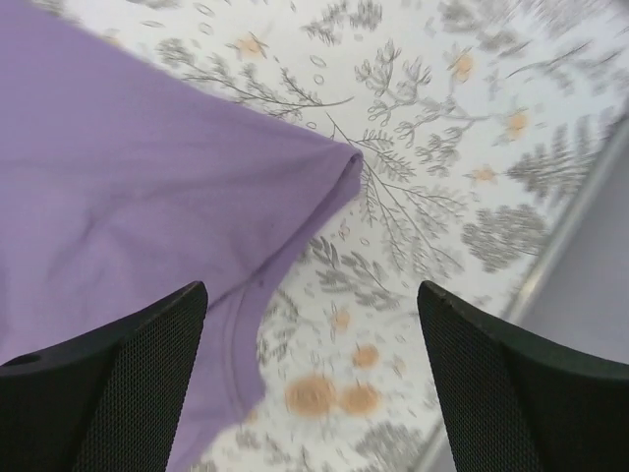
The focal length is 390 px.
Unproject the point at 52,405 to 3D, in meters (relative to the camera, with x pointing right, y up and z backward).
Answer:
(-0.043, -0.027, -0.063)

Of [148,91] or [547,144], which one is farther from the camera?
[547,144]

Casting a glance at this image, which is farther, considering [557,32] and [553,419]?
[557,32]

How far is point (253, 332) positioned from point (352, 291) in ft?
0.268

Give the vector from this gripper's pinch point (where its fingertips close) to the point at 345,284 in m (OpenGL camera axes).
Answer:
(0.024, -0.014, -0.143)

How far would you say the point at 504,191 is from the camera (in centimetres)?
29.0

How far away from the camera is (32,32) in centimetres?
23.8

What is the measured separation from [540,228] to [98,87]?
33.3cm

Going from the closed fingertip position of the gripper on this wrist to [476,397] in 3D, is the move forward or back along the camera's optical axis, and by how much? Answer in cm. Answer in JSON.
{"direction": "back", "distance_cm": 5.3}

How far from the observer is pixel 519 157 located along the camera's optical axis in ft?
0.937

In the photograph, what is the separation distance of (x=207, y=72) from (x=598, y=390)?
0.263 metres

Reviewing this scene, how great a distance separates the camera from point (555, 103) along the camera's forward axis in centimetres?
28.0

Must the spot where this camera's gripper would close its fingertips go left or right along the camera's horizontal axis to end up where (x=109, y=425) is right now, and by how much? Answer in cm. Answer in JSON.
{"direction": "left", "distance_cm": 4.2}

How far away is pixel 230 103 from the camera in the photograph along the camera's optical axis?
0.848ft

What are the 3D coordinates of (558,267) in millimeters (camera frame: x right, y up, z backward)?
(198, -22, -310)

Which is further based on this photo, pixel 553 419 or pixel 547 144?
pixel 547 144

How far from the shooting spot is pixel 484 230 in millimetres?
295

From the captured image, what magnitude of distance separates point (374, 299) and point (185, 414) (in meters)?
0.174

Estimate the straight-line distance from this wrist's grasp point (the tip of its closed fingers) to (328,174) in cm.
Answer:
14.2

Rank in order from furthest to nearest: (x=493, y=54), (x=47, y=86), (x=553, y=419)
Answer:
(x=493, y=54), (x=47, y=86), (x=553, y=419)

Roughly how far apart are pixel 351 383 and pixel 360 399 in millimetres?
18

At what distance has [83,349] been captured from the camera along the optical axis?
0.266 feet

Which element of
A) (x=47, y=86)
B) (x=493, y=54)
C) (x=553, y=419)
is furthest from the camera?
(x=493, y=54)

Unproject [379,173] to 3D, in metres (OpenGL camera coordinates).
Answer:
(0.047, 0.048, -0.278)

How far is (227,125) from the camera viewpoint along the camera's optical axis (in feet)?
0.856

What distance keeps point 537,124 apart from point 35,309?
38.7cm

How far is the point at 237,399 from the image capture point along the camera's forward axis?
0.304m
